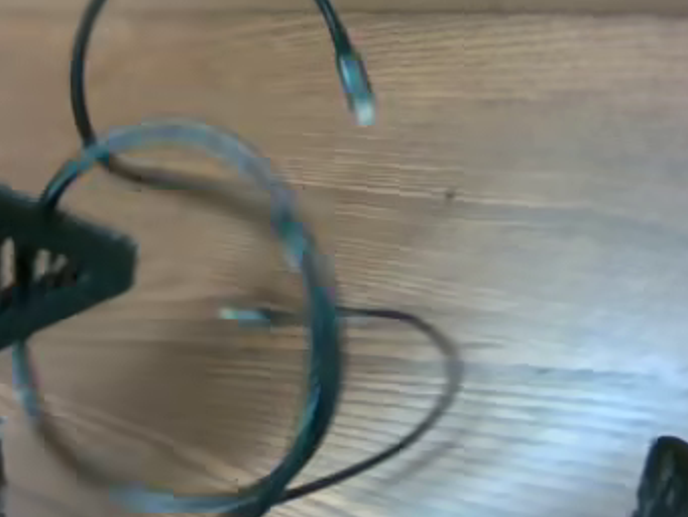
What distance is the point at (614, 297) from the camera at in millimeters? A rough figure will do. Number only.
422

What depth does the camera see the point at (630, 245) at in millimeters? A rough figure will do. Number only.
427

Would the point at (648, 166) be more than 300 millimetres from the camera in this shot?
yes

